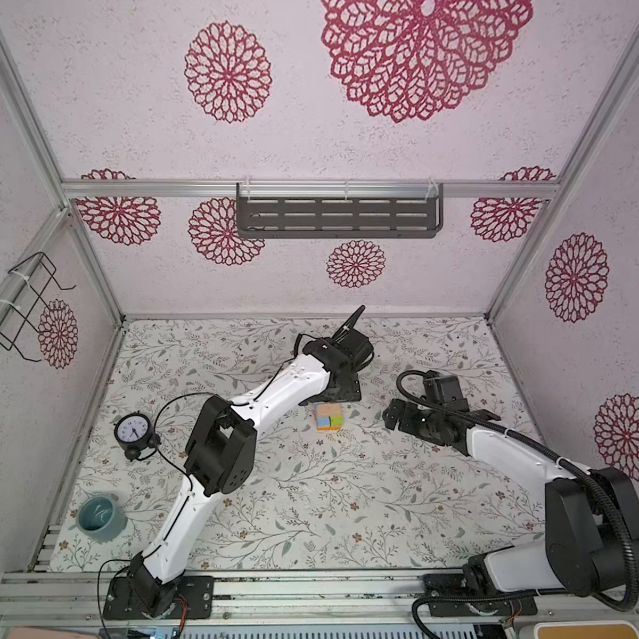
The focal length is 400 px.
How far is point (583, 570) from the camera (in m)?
0.441
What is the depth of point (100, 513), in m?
0.841
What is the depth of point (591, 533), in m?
0.439
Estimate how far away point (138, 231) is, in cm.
105.4
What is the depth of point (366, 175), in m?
0.942
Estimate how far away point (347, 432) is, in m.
0.985
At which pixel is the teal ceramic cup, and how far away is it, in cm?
(98, 515), 84.2 cm
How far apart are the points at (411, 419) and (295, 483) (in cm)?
29.7
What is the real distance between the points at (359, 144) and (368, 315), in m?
0.522
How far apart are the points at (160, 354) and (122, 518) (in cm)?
46.3
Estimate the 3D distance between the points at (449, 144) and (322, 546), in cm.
91.5
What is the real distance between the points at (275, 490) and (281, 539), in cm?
10.5
